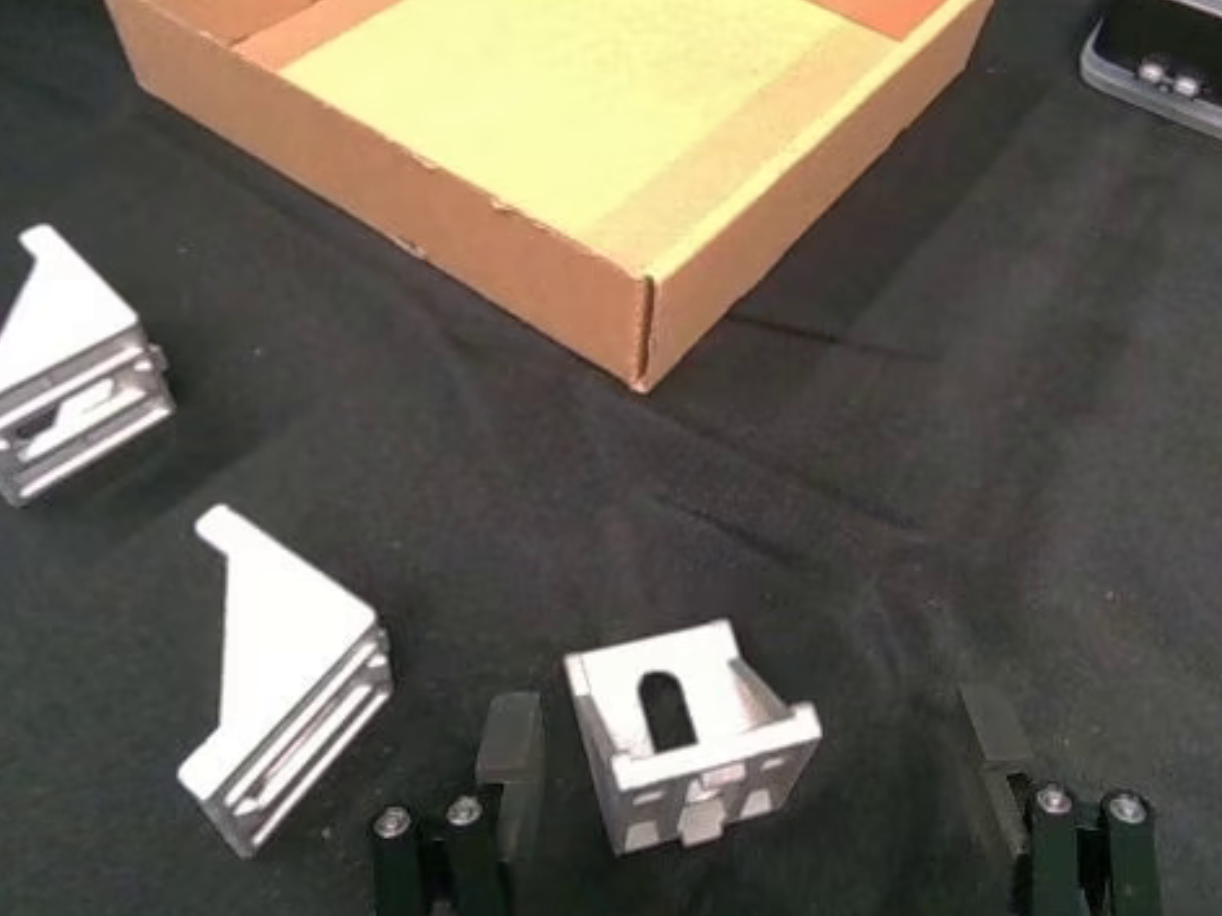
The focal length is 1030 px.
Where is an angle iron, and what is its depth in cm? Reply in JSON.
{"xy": [681, 756], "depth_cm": 16.4}
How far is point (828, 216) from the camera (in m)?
0.314
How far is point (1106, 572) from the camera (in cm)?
24.1
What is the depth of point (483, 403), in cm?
25.5
